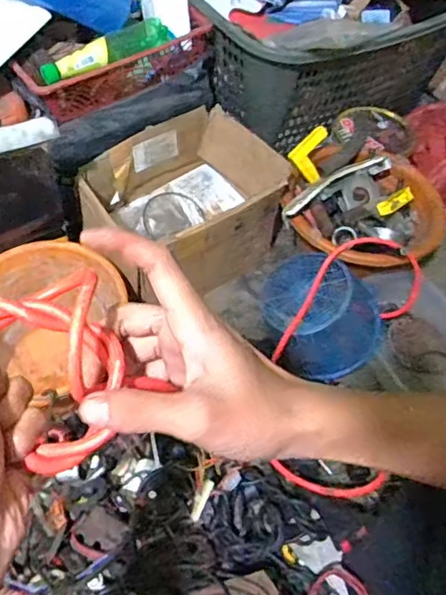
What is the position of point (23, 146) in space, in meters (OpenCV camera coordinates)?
(-0.253, -0.191, 0.676)

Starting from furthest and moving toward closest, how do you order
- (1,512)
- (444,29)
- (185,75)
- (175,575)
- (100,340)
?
1. (444,29)
2. (185,75)
3. (175,575)
4. (100,340)
5. (1,512)

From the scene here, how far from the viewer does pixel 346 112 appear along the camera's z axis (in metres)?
1.047

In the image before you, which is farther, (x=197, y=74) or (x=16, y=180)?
(x=197, y=74)

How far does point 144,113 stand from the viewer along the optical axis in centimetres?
91.5

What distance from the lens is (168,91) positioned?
0.929 metres

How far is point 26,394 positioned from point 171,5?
2.709 feet

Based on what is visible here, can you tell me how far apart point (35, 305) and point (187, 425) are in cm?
11.2

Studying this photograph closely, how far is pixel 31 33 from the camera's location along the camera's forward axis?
0.836 m

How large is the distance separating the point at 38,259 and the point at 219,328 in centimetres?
59.7

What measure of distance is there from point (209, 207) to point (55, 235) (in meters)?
0.303

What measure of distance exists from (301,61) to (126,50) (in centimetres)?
29.2

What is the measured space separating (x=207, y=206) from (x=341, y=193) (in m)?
0.241

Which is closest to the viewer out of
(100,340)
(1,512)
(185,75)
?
(1,512)

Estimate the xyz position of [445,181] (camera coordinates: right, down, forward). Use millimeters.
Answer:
(430, -232, 1107)

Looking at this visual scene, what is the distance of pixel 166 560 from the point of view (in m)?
0.715

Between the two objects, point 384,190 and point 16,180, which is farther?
point 384,190

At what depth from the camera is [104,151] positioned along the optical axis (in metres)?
0.891

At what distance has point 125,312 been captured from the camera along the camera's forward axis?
33.6 cm

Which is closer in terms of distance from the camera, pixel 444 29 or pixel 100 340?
pixel 100 340

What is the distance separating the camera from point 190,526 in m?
0.739

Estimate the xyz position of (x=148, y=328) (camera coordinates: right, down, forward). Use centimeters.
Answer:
(-4.5, 1.7, 33.7)

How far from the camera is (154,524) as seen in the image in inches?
28.95
